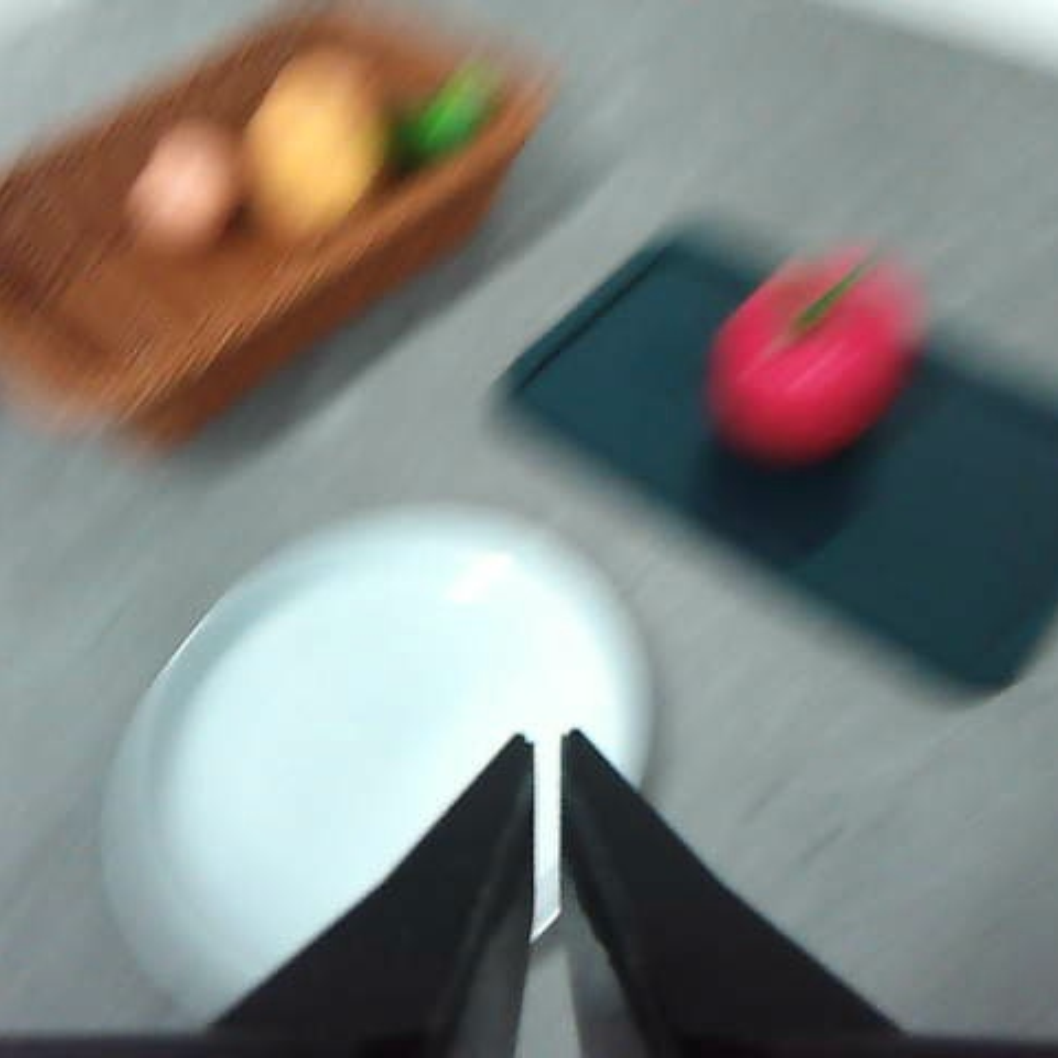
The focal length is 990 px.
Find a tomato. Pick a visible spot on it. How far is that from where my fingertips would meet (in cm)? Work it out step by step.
Where the fingertips would meet: at (550, 764), depth ≈ 12.3 cm
Tomato: at (816, 353), depth ≈ 40.2 cm
Ahead = object depth − fingertip depth = 40.2 − 12.3 = 27.9 cm
Right of the fingertips ≈ 11.0 cm
Down from the fingertips ≈ -9.9 cm
Straight-line distance = √(ahead² + right² + down²) = √(27.9² + 11.0² + (-9.9)²) = 31.6 cm
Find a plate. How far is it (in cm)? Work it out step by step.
Location: (340, 695)
Edges: (104, 812), (646, 678)
Size in pixels = √((646 − 104)² + (812 − 678)²) = 558 px
Real size ≈ 21.0 cm
Distance from the camera = focal length × real size / size in pixels = 990 × 21.0 / 558 = 37.3 cm
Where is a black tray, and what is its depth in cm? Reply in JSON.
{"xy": [948, 534], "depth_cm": 42.1}
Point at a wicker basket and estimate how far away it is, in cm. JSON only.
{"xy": [100, 329], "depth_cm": 52.7}
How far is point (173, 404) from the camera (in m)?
0.451
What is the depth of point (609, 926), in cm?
8.3
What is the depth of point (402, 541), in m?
0.421
